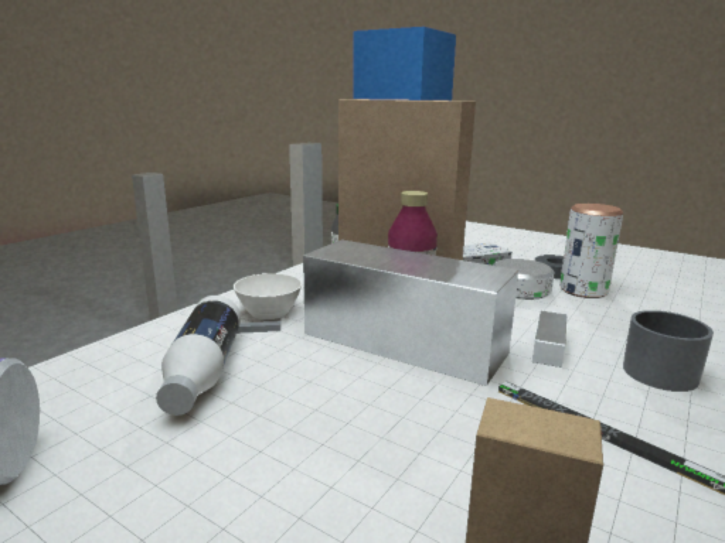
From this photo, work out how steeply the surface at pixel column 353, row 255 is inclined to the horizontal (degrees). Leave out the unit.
0
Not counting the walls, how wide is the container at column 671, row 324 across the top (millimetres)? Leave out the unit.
63
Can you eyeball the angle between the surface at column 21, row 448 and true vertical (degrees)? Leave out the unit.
0
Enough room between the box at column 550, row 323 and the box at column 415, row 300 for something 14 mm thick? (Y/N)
Y.
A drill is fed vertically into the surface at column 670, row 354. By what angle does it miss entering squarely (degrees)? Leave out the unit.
89
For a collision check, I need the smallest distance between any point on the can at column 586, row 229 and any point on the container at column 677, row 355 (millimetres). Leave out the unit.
167
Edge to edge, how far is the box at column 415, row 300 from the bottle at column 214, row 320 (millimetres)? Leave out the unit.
70
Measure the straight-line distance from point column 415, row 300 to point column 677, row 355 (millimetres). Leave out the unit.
245
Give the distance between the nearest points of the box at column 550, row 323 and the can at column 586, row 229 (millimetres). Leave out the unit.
134
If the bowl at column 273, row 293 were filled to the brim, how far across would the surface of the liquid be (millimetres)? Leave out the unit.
80
